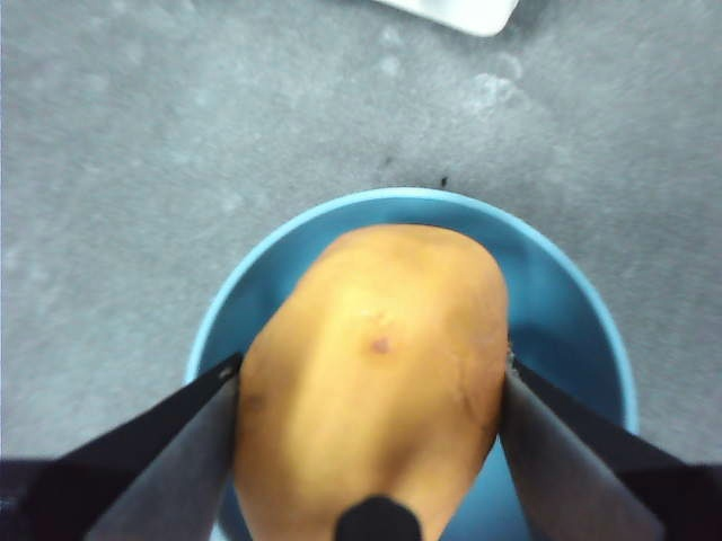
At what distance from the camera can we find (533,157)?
0.682ft

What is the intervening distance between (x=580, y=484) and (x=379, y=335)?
4.3 centimetres

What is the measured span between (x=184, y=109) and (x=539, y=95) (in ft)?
0.49

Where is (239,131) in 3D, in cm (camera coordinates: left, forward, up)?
(5.5, 21.5, 5.8)

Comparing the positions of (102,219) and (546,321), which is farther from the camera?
(102,219)

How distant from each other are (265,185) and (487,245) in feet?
0.33

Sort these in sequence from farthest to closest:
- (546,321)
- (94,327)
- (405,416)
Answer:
1. (94,327)
2. (546,321)
3. (405,416)

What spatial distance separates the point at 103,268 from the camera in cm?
20.7

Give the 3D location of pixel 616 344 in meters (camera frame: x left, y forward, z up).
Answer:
(-0.066, 0.138, -0.020)

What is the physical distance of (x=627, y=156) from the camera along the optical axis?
0.677ft

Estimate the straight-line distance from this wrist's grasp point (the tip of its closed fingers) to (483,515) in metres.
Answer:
0.07

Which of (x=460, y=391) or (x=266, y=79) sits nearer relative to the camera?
(x=460, y=391)

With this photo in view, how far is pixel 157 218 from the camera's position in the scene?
0.21 metres

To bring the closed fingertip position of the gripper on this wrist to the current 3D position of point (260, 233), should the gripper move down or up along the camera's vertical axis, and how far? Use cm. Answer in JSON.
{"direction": "up", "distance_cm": 4.0}

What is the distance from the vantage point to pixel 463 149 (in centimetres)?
21.0

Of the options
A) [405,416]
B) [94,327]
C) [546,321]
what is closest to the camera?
[405,416]

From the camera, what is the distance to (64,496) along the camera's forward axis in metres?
0.06

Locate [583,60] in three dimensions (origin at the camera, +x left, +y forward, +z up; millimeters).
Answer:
(-90, 215, 88)

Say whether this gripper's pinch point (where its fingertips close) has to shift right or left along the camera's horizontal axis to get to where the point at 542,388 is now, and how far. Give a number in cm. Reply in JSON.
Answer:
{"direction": "right", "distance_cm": 3.7}

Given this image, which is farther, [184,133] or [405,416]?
[184,133]

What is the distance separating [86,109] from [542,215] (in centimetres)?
19.7

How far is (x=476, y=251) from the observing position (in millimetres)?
117

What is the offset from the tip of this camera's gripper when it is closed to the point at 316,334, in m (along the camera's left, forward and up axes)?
(0.010, -0.036, 0.013)

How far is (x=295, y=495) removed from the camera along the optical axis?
0.09 metres

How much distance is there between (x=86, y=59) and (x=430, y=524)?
23.5cm

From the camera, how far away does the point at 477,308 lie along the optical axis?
107mm

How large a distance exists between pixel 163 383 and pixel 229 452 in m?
0.10
